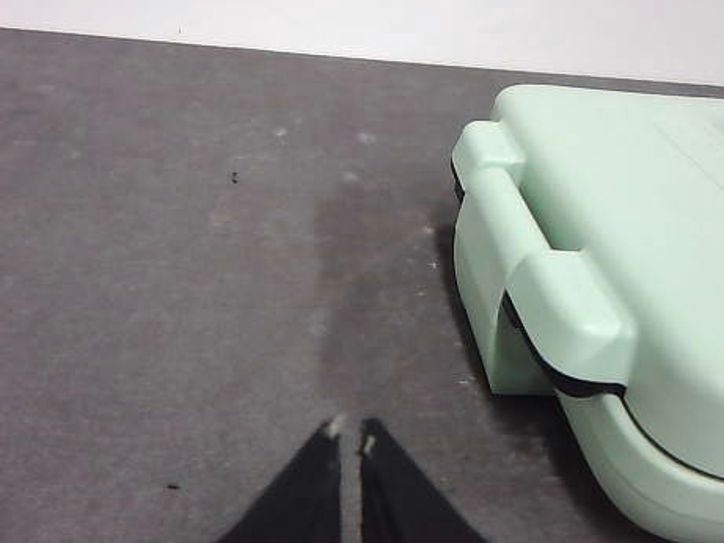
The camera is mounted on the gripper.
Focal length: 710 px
Camera-to-point [534, 455] range? A rough figure will do.
Answer:
28 cm.
how far apart point [602, 190] and point [24, 218]
A rough figure will do.
Answer:
29 cm.
What's the spatial distance between point [534, 455] and point [585, 542]? A rough figure will do.
Answer:
4 cm.
